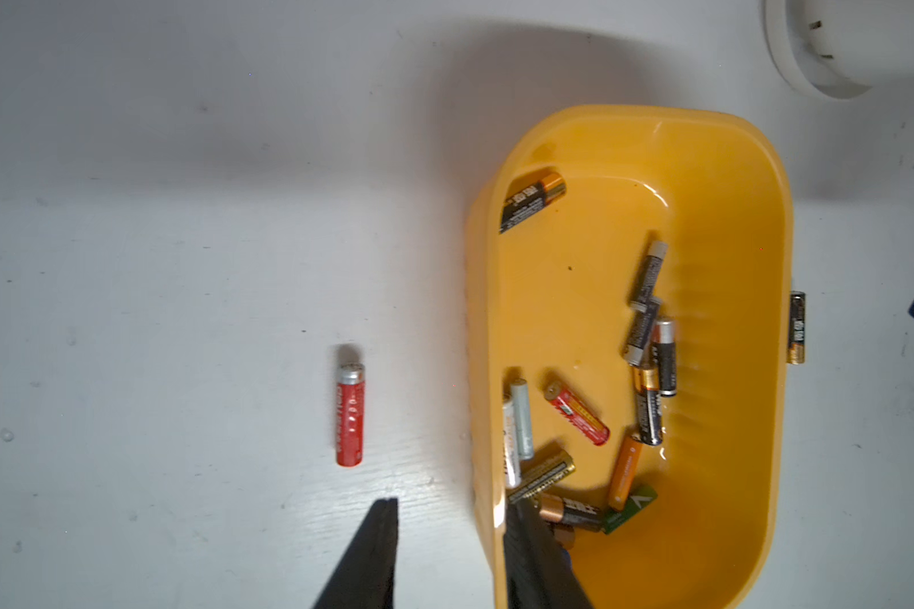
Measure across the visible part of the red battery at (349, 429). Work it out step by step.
Real size ~ 4.9 cm
Opposite edges: (349, 467), (351, 363)
Size in the image = sqrt((351 - 349)**2 + (467 - 363)**2) = 104 px
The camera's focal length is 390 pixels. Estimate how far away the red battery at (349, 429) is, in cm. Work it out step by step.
Distance = focal length * real size / size in the image = 390 * 4.9 / 104 = 18.4 cm
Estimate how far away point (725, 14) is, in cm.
24.4
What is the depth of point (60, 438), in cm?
16.8
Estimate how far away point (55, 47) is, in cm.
15.5
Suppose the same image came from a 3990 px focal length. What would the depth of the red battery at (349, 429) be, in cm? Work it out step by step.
Distance = focal length * real size / size in the image = 3990 * 4.9 / 104 = 188.0 cm
